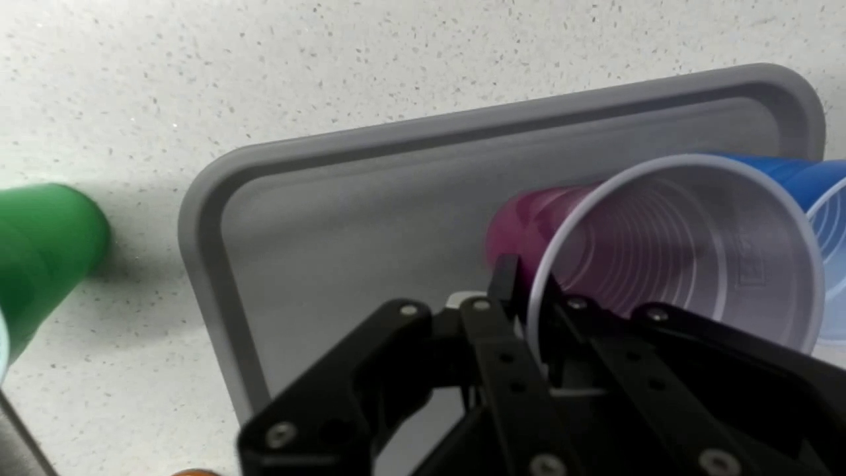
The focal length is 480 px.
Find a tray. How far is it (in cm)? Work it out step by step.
Location: (333, 220)
Edge pixels: (199, 303), (713, 70)
Size in pixels = √((713 − 199)² + (303 − 70)²) = 564 px
Physical size ≈ 34.9 cm
Distance from the camera = focal length × physical size ÷ size in pixels = 480 × 34.9 ÷ 564 = 29.7 cm
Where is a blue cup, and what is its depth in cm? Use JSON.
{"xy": [811, 180], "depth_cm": 22.1}
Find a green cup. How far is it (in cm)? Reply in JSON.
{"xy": [54, 225], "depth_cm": 24.1}
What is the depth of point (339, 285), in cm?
32.1
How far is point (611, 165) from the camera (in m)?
0.32
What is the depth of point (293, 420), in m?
0.09
